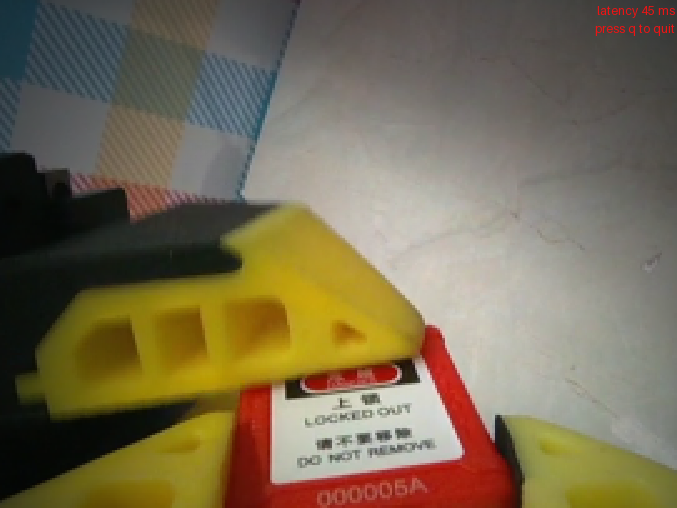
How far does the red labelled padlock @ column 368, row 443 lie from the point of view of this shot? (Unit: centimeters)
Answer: 8.4 cm
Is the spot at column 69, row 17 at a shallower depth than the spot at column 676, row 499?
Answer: no
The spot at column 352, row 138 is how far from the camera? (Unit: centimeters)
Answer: 51.6 cm
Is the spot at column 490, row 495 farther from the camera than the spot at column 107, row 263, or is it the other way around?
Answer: the spot at column 107, row 263
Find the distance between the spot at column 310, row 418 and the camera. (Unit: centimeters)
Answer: 9.0 cm
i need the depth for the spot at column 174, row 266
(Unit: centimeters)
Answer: 9.6 cm
